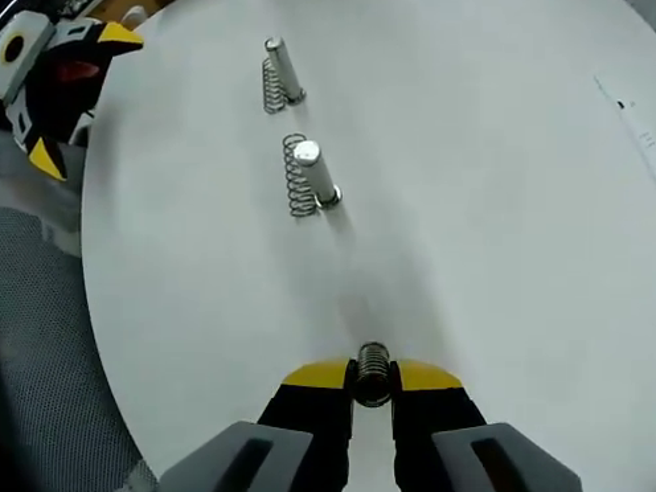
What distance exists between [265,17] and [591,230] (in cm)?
36.3

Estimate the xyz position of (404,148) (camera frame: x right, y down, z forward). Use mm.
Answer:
(48, -63, 168)

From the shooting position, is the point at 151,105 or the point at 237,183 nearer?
the point at 237,183

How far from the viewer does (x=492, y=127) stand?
0.529ft

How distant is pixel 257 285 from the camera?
0.17 m

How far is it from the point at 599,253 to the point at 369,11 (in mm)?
296

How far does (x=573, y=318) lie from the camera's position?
12.9 cm

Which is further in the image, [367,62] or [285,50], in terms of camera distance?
[367,62]

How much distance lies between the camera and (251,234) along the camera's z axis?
6.88 inches

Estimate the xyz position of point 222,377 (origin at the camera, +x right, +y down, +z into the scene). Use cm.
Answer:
(-7.2, 8.6, 16.2)

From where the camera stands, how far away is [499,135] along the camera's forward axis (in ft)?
0.52

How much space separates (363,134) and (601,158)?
206 mm

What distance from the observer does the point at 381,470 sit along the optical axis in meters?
0.14

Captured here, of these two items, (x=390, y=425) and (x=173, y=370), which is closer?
(x=390, y=425)

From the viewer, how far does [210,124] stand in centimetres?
19.9

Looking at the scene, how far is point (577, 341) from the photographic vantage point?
4.93 inches

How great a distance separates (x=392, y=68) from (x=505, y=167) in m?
0.12

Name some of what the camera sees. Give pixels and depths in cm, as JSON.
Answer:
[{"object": "held spring", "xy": [372, 372], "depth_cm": 11.3}]
